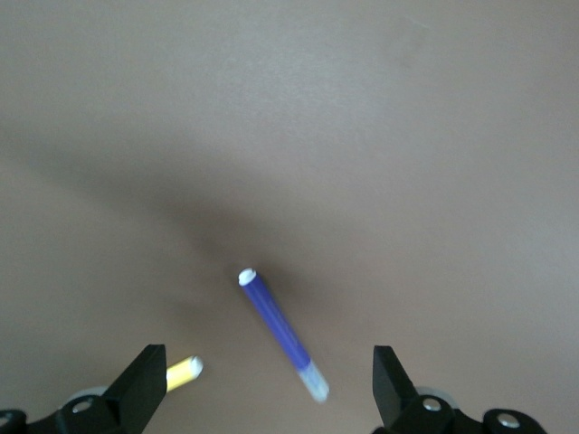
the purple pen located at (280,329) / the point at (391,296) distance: 3.8 inches.
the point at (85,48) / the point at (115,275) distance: 6.3 inches.
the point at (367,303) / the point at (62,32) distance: 11.5 inches.
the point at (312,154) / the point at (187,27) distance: 4.7 inches.
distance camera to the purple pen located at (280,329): 11.1 inches.
